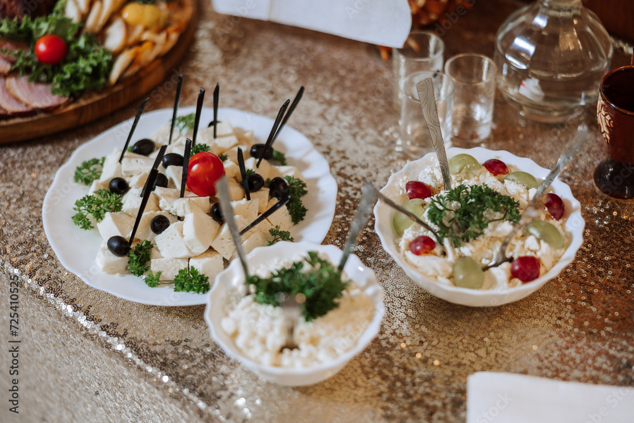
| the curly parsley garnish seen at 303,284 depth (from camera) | 63.2 cm |
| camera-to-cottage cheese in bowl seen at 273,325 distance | 63.2 cm |
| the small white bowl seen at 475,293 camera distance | 66.7 cm |
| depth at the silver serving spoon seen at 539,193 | 70.8 cm |
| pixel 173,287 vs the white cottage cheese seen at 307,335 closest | the white cottage cheese seen at 307,335 |
